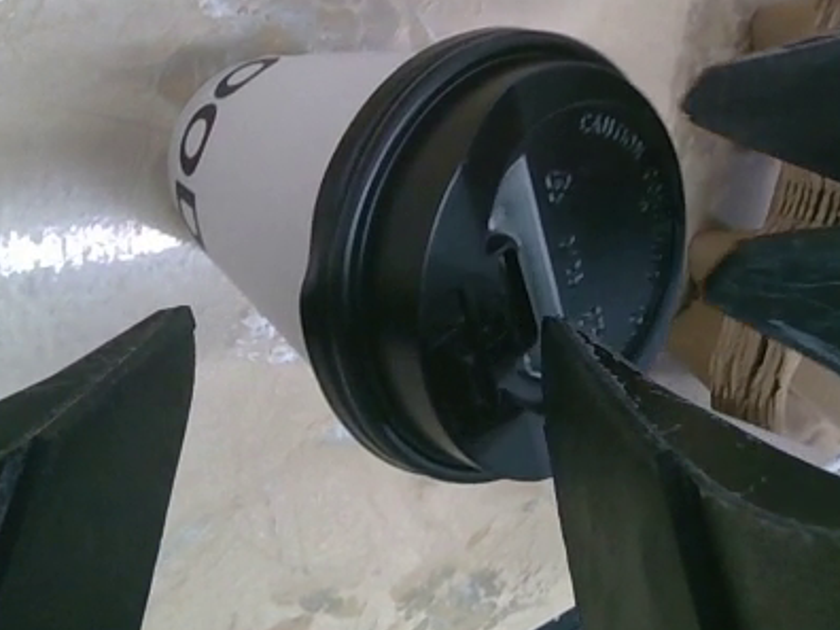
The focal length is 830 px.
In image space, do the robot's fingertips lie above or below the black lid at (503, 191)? Below.
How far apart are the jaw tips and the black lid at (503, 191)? 35 millimeters.
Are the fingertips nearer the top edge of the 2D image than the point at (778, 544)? Yes.
